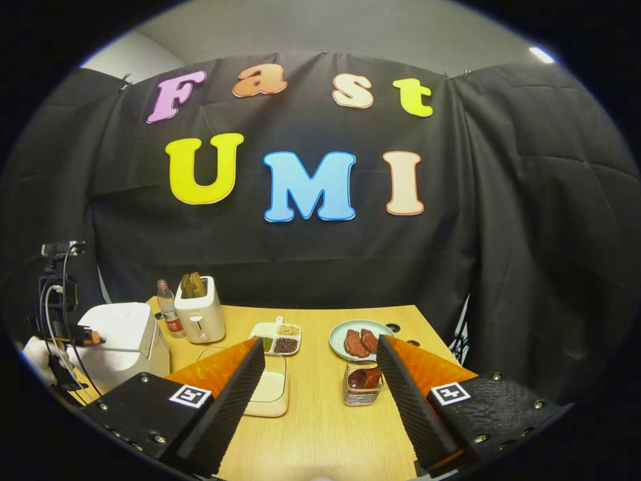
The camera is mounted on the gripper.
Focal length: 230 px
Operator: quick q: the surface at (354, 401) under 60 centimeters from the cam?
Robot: Yes
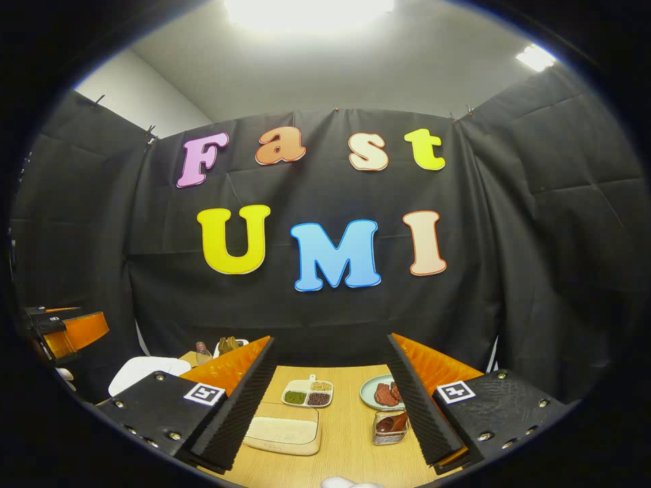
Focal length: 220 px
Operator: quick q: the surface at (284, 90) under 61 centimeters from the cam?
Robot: No
